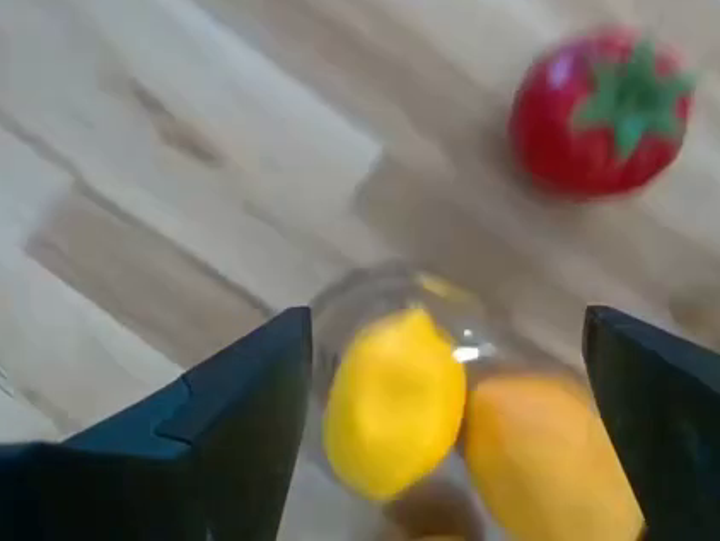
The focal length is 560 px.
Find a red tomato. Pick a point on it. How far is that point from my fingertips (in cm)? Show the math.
Where the fingertips would meet: at (459, 330), depth ~ 10.9 cm
Red tomato: at (603, 103), depth ~ 20.1 cm
Ahead = object depth - fingertip depth = 20.1 - 10.9 = 9.2 cm
Right of the fingertips ~ 6.1 cm
Down from the fingertips ~ -6.7 cm
Total distance = sqrt(ahead**2 + right**2 + down**2) = sqrt(9.2**2 + 6.1**2 + (-6.7)**2) = 12.9 cm
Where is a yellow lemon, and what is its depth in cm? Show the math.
Location: (393, 413)
Edges: (325, 448), (455, 361)
Apparent span = sqrt((455 - 325)**2 + (448 - 361)**2) = 156 px
Actual span ~ 5.8 cm
Distance = focal length * actual span / apparent span = 560 * 5.8 / 156 = 20.8 cm
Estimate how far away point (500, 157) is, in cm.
25.7
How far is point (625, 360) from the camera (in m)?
0.089
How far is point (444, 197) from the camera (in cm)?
25.5
